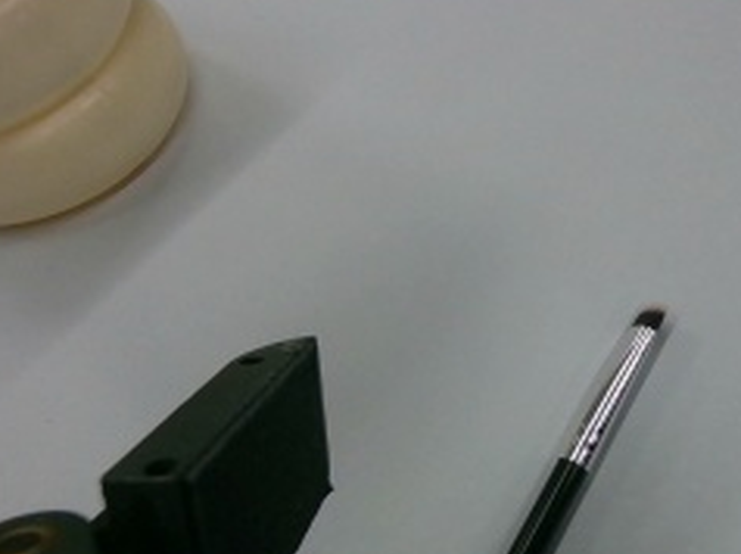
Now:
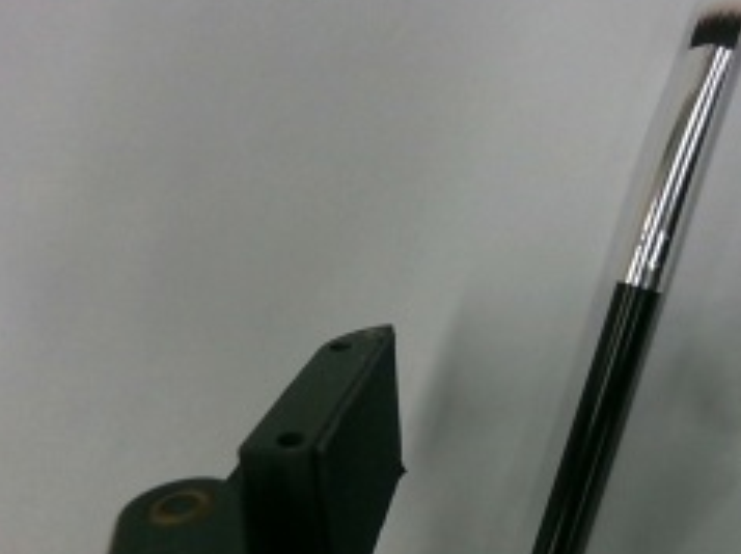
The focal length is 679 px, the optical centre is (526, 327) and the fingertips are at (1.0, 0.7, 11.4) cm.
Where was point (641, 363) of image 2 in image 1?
[574, 505]
